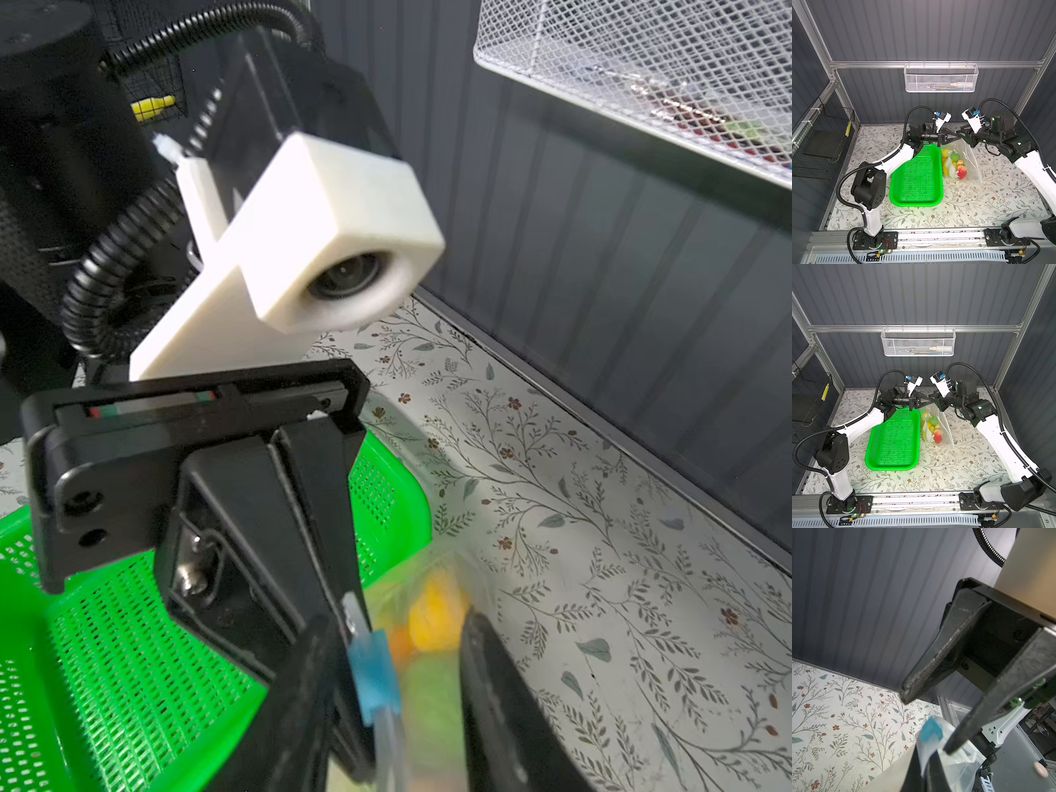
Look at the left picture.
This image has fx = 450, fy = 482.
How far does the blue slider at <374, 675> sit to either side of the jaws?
Left 0.5 cm

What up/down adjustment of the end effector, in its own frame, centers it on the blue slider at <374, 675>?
Down 1.1 cm

